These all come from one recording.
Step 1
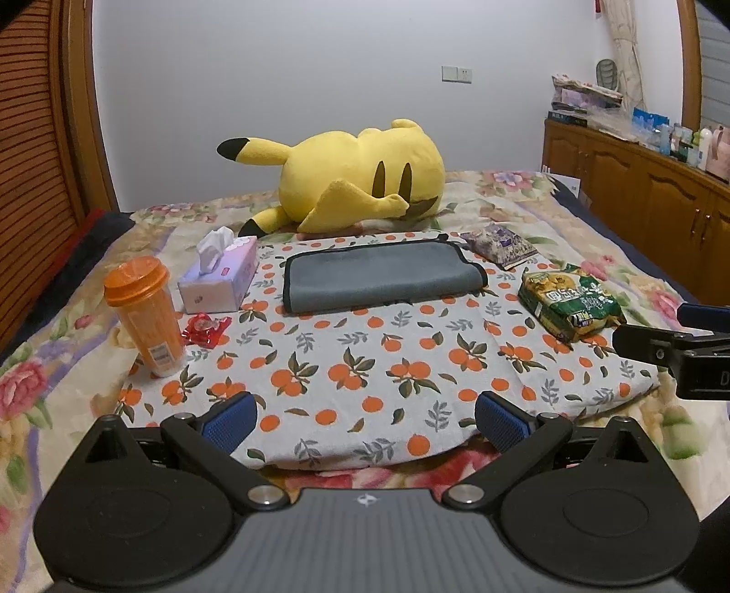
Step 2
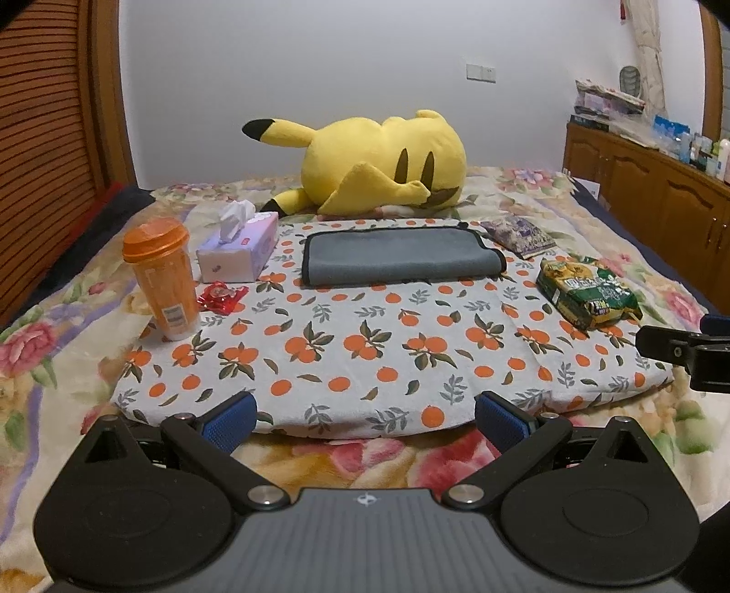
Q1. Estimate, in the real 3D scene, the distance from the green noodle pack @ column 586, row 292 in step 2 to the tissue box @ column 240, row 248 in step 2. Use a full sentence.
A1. distance from the green noodle pack @ column 586, row 292 in step 2 to the tissue box @ column 240, row 248 in step 2 is roughly 48.8 centimetres

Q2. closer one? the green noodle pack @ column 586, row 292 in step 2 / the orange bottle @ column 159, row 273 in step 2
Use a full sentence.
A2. Comparing how far the green noodle pack @ column 586, row 292 in step 2 and the orange bottle @ column 159, row 273 in step 2 are from the camera, the nearer is the orange bottle.

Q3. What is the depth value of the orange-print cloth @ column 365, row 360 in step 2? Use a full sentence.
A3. Relative to the camera, the orange-print cloth @ column 365, row 360 in step 2 sits at a depth of 35.5 centimetres.

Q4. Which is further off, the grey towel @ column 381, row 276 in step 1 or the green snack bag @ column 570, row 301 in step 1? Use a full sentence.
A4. Comparing how far the grey towel @ column 381, row 276 in step 1 and the green snack bag @ column 570, row 301 in step 1 are from the camera, the farther is the grey towel.

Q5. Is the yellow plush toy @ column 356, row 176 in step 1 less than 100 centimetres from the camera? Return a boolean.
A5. True

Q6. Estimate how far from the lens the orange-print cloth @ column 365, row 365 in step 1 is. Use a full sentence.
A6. The orange-print cloth @ column 365, row 365 in step 1 sits 38.8 centimetres from the camera.

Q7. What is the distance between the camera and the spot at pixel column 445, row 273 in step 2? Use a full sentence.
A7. The depth of the spot at pixel column 445, row 273 in step 2 is 48.6 centimetres.

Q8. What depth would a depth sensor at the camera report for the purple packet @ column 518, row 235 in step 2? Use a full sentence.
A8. The depth of the purple packet @ column 518, row 235 in step 2 is 57.0 centimetres.

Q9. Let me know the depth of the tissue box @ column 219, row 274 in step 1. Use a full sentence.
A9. The tissue box @ column 219, row 274 in step 1 has a depth from the camera of 45.8 centimetres.

